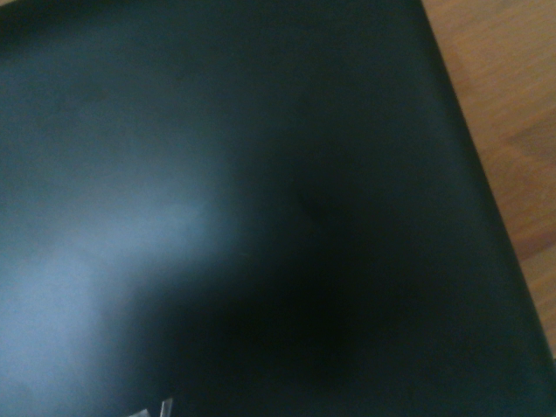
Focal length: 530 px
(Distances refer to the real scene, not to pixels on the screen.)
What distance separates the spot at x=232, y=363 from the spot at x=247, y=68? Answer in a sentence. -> The distance separating the spot at x=232, y=363 and the spot at x=247, y=68 is roughly 10.8 centimetres.
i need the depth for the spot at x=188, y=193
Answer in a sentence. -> In this image, the depth of the spot at x=188, y=193 is roughly 19.4 centimetres.
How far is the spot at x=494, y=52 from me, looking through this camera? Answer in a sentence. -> Along the camera's viewing axis, the spot at x=494, y=52 is 21.2 centimetres out.
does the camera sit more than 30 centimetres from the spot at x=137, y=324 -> no
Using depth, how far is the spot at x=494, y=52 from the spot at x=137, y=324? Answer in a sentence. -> A string stretched from the spot at x=494, y=52 to the spot at x=137, y=324 would measure 17.3 centimetres.
